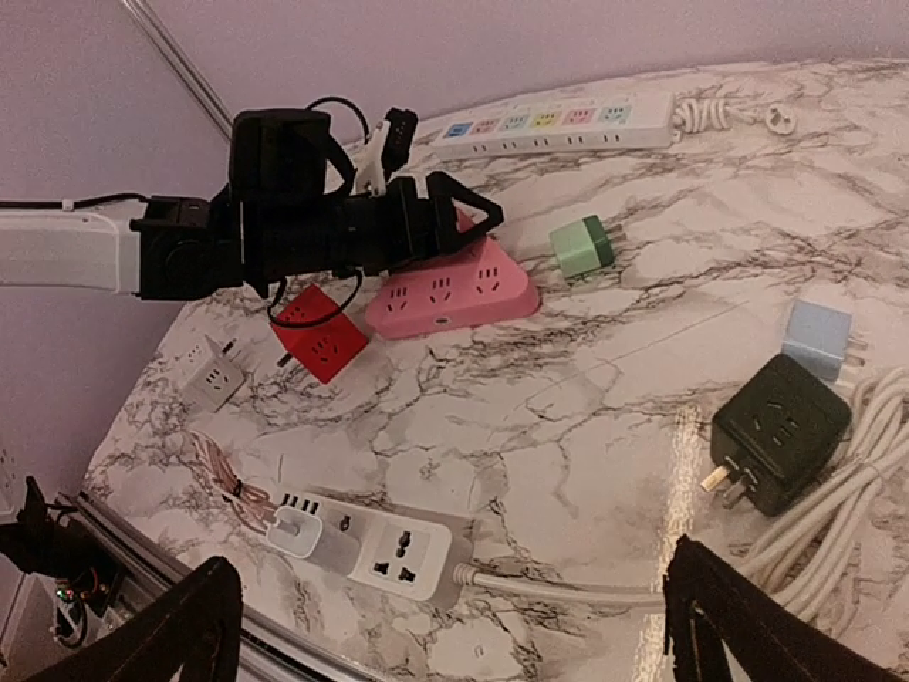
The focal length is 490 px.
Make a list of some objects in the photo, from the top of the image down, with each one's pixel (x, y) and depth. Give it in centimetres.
1. white power strip: [642, 120]; 43.9 cm
2. green plug adapter: [583, 246]; 37.2 cm
3. red plug adapter: [324, 348]; 43.0 cm
4. white plug adapter: [206, 378]; 47.9 cm
5. black power adapter: [776, 435]; 19.3 cm
6. white plug adapter: [297, 533]; 26.4 cm
7. white power strip: [415, 559]; 27.0 cm

